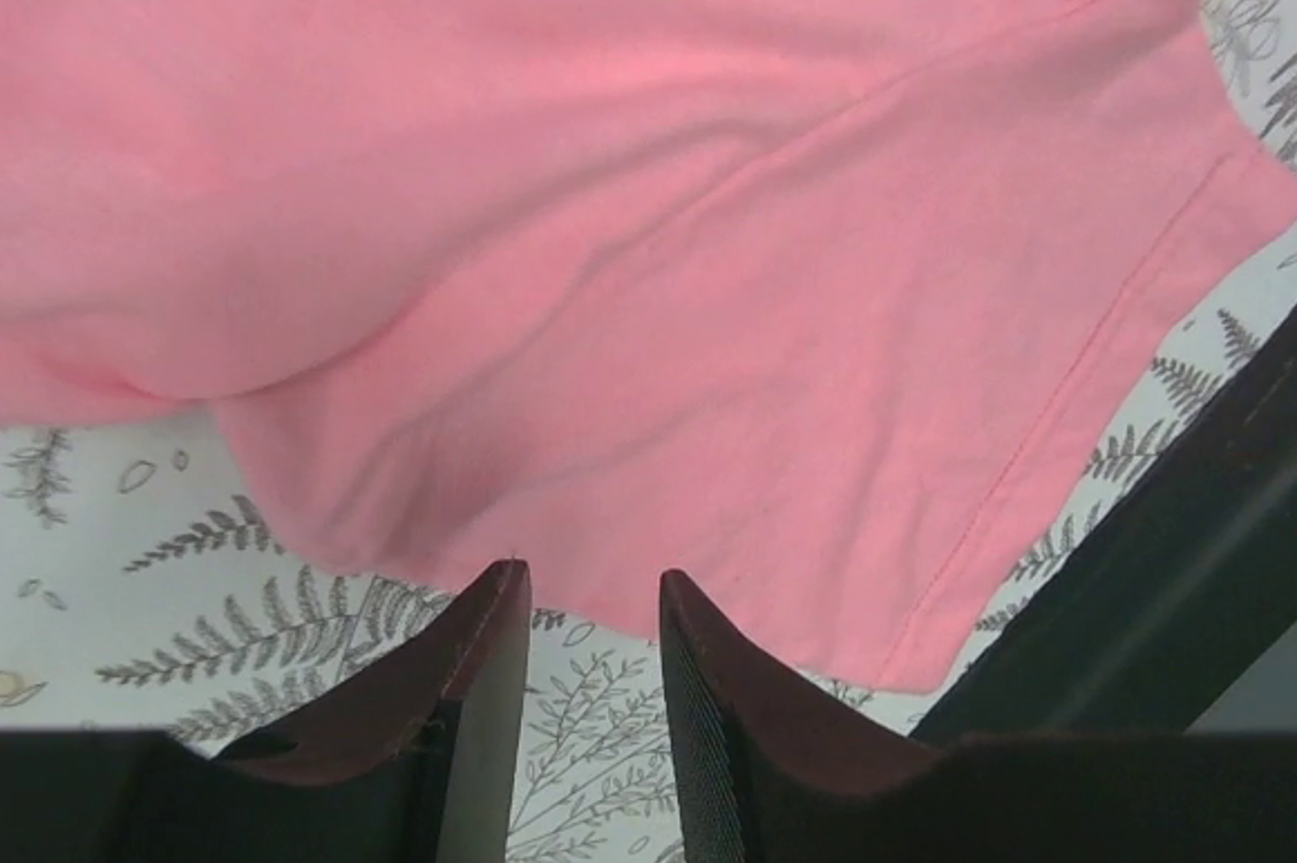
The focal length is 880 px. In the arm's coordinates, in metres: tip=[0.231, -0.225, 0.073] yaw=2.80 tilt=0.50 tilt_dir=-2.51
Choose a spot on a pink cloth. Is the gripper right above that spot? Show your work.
Pink cloth: pixel (754, 262)
Where the gripper would land: (520, 455)
Error right in the image ≈ 0.053 m
Error up in the image ≈ 0.039 m
Image right, in the arm's axes = (cos(yaw), sin(yaw)) = (cos(2.80), sin(2.80)) = (-0.942, 0.335)
Image up, in the arm's axes = (-sin(yaw), cos(yaw)) = (-0.335, -0.942)
Move = error right * image right + error up * image up = 0.053 * (-0.942, 0.335) + 0.039 * (-0.335, -0.942) = (-0.063, -0.019) m
New position = tip + move = (0.231, -0.225) + (-0.063, -0.019) = (0.168, -0.244) m
Distance to move = sqrt((-0.063)^2 + (-0.019)^2) = 0.066 m
Lined up (within 0.02 m)? 0.066 >= 0.02, so no
